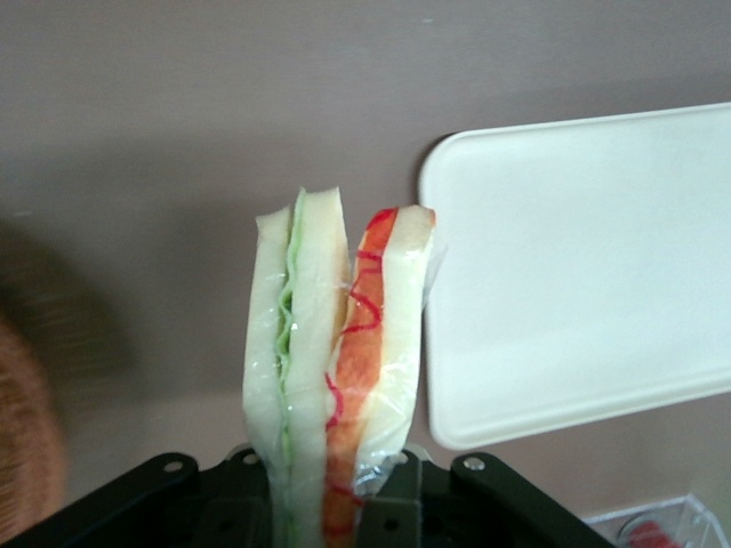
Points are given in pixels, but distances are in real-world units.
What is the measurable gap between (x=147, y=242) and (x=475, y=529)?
262 millimetres

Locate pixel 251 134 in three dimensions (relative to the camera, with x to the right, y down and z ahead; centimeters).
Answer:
(-7.3, -9.1, 27.5)

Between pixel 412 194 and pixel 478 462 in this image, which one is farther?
pixel 412 194

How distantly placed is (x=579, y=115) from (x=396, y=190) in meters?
0.139

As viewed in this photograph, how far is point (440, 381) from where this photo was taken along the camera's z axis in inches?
14.23

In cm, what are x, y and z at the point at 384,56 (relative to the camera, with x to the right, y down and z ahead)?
(1.0, -13.8, 27.3)

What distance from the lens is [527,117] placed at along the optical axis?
303mm

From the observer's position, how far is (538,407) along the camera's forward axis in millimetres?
396

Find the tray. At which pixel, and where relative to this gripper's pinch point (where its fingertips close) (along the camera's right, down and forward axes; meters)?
[594,262], offset (0.193, -0.067, 0.189)

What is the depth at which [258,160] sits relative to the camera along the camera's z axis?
281 millimetres

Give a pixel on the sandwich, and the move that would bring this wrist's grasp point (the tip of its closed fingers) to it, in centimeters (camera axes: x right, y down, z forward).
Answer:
(330, 354), offset (0.3, -3.4, -5.3)

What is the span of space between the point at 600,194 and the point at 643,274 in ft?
0.287

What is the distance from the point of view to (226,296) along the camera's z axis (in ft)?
1.015

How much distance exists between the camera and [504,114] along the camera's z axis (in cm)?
29.9

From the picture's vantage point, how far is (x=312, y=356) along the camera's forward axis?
0.361 feet

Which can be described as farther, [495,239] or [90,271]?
[495,239]

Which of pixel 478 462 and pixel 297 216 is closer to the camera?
pixel 478 462

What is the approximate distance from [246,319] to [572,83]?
0.280m

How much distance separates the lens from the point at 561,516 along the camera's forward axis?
3.66 inches
